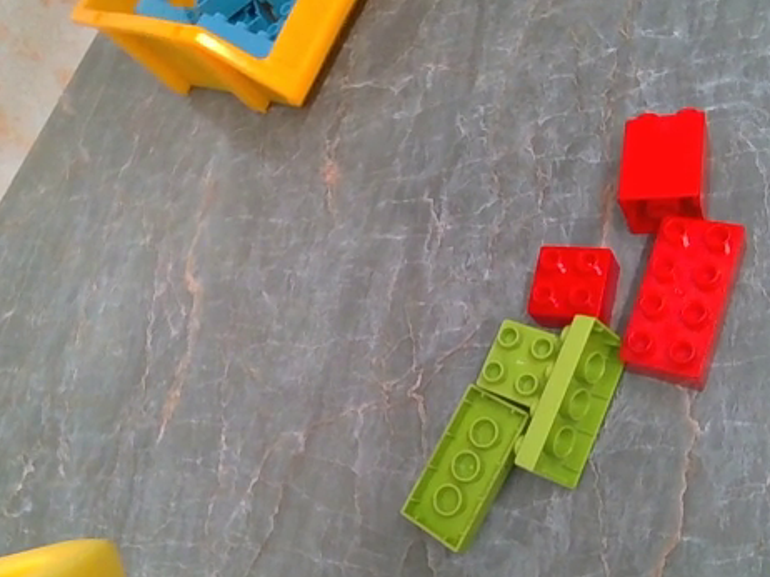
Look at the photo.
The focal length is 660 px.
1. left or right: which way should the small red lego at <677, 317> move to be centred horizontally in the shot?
left
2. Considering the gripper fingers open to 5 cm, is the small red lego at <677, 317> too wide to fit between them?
no
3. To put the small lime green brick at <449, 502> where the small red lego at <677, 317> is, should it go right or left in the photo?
right
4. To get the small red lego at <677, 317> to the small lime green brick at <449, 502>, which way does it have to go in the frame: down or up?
down
